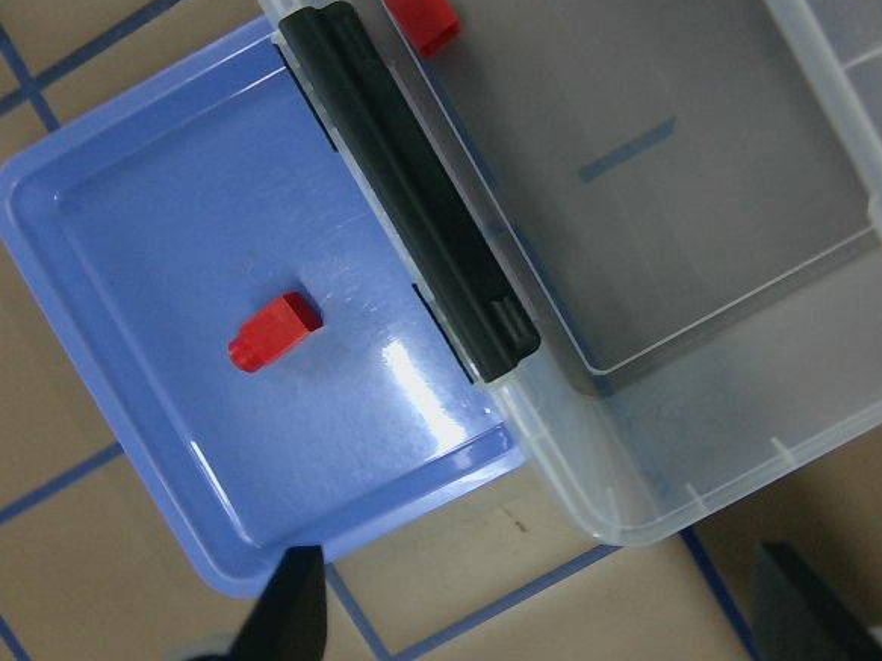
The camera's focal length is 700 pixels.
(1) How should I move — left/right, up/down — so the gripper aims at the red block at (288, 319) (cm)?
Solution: Left 14.3cm, up 1.4cm
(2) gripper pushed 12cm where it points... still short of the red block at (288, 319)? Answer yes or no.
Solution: Yes
